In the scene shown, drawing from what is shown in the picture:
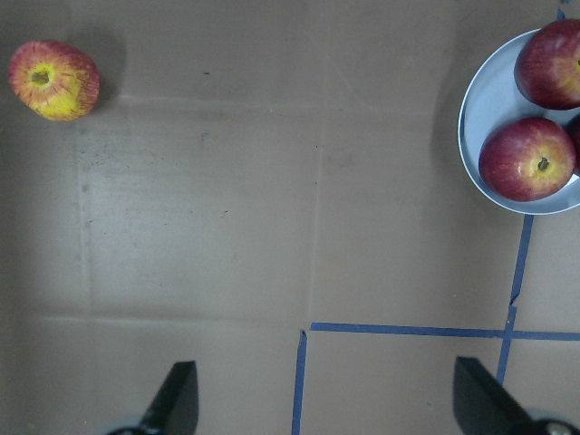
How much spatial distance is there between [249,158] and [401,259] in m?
0.200

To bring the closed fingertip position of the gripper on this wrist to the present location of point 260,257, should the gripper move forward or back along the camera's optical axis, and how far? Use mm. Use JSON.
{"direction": "forward", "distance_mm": 300}

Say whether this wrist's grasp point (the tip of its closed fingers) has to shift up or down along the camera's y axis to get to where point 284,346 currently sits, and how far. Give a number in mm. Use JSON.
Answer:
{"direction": "down", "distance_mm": 92}

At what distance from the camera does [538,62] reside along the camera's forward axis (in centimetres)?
36.9

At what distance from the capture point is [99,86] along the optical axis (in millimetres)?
417

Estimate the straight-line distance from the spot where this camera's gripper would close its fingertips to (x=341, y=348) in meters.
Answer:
0.340

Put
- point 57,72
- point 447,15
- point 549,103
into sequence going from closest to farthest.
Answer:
point 57,72 → point 549,103 → point 447,15

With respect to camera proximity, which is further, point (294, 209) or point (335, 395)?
point (335, 395)

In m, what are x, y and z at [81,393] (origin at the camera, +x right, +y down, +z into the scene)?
(-0.251, 0.210, 0.489)

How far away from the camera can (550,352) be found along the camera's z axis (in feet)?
1.610

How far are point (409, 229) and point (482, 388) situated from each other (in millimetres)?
342

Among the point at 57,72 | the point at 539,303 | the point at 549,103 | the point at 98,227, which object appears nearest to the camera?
the point at 57,72

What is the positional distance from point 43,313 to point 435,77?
0.494m

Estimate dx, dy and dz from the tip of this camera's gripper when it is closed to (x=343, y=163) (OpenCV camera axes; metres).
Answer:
(0.040, -0.114, 0.281)

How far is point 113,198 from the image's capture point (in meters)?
0.442

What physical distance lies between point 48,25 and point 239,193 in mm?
247

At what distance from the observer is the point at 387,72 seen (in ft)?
1.386

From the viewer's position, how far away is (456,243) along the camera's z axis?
461 mm

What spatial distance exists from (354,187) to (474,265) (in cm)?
16.2

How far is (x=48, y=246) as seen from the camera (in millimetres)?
450

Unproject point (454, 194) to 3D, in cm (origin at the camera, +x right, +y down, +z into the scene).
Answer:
(17.1, -2.2, 44.9)

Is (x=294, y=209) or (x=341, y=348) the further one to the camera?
(x=341, y=348)

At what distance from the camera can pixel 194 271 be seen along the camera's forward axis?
18.15 inches

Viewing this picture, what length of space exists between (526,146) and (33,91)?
43.4 cm

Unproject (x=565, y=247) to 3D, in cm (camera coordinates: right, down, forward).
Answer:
(30.1, 3.7, 46.4)

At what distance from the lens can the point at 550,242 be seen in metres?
0.463

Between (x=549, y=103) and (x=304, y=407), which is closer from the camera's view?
(x=549, y=103)
